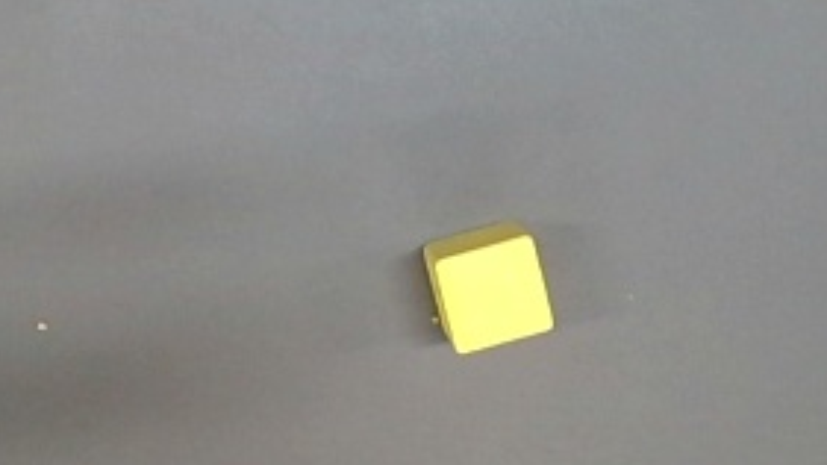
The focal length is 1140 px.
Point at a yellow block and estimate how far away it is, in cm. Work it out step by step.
Position in the image: (492, 292)
Opposite edges: (474, 229), (502, 344)
Size in pixels = sqrt((502 - 474)^2 + (344 - 229)^2) = 118 px
True size: about 5.8 cm
Distance = focal length * true size / size in pixels = 1140 * 5.8 / 118 = 56.0 cm
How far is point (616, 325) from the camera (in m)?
0.601
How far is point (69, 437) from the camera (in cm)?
61.6
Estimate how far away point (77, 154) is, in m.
0.591
